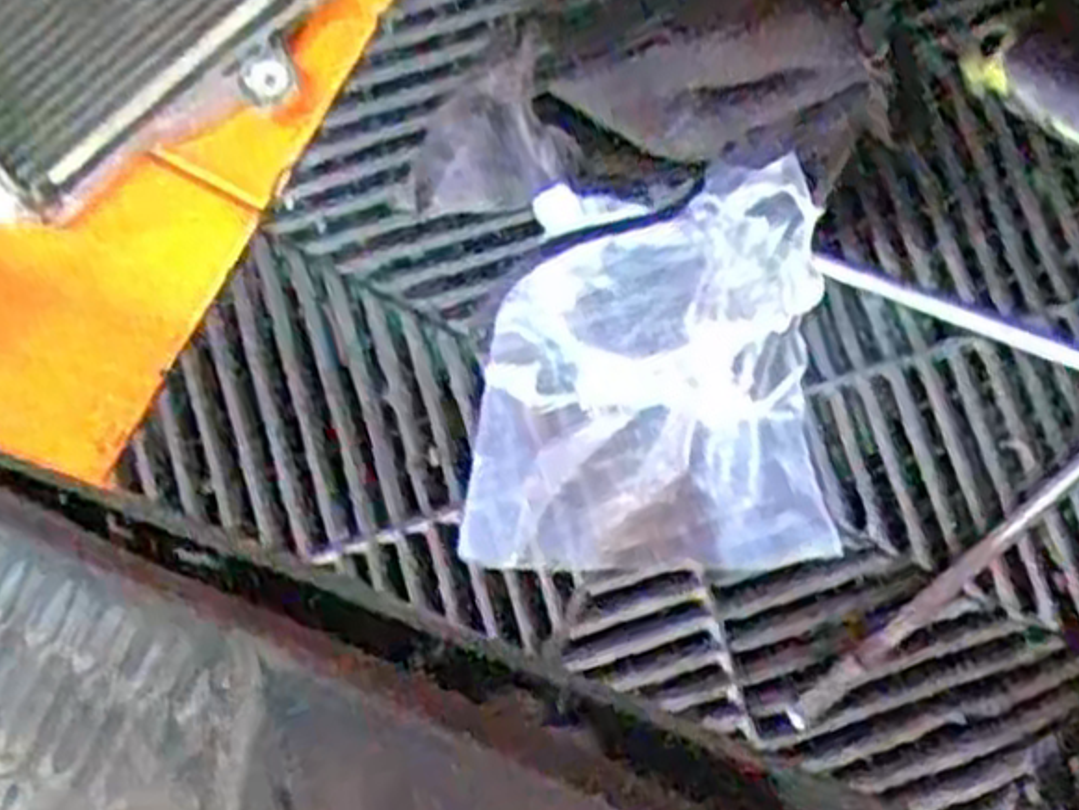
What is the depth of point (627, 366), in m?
0.52
